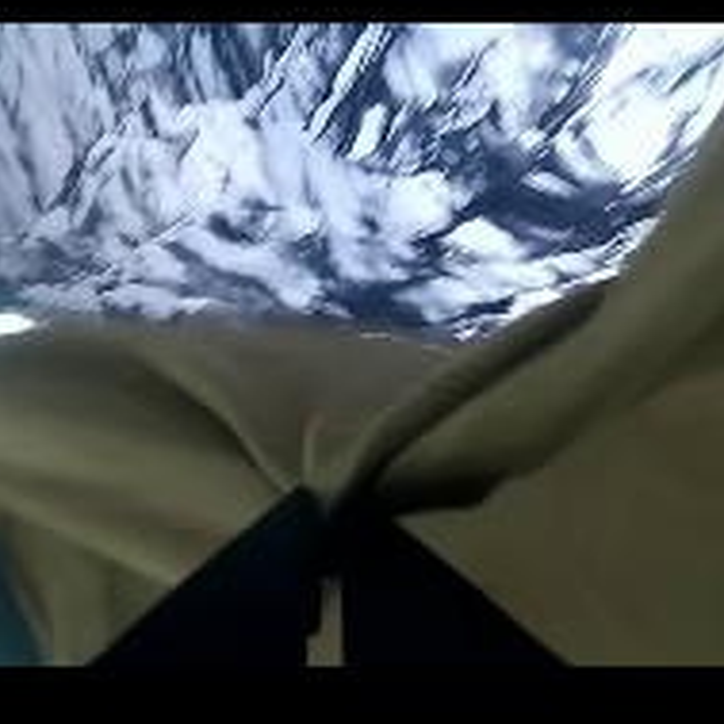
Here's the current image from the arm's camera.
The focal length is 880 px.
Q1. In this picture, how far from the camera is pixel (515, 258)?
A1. 33.9 cm

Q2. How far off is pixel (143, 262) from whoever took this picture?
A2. 47.1 cm

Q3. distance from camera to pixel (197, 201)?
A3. 43.7 cm

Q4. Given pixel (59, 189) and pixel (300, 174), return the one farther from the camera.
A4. Pixel (59, 189)

